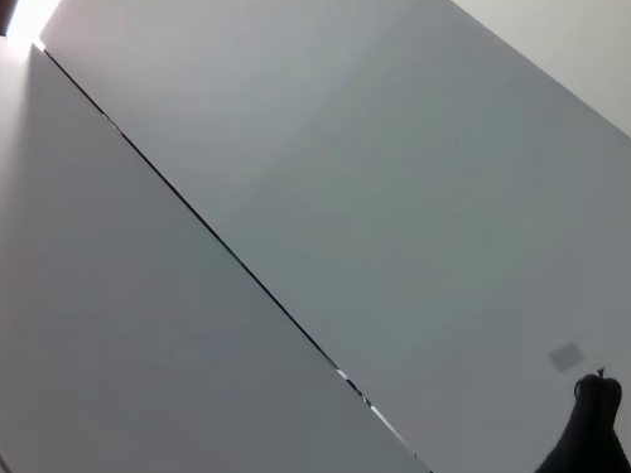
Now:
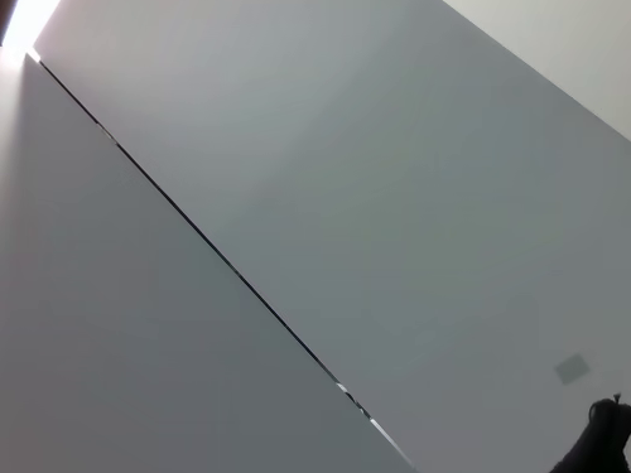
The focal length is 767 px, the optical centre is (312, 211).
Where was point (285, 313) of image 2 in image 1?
[288, 302]
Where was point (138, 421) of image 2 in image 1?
[143, 407]
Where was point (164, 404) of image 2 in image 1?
[169, 390]
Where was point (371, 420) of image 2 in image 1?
[372, 408]
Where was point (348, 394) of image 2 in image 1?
[349, 380]
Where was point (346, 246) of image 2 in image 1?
[348, 237]
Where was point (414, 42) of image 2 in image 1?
[416, 34]
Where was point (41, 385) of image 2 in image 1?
[48, 371]
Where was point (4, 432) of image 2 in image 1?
[12, 416]
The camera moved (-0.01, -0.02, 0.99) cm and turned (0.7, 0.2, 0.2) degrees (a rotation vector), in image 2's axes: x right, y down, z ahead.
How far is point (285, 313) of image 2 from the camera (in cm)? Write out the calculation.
Same point in image 1: (288, 302)
Lens distortion: small
With the camera's turn undone = (288, 302) rotated by (-0.7, -0.2, -0.2) degrees = (286, 312)
Parallax in x = 286 − 285 = 1 px, too small to triangulate
Depth ≈ 85.6 cm
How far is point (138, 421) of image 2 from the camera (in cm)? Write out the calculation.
Same point in image 1: (143, 407)
Lens distortion: small
With the camera's turn undone = (143, 407) rotated by (-0.7, -0.2, -0.2) degrees = (140, 418)
Parallax in y = 418 − 421 = -3 px, too small to triangulate
Depth ≈ 64.3 cm
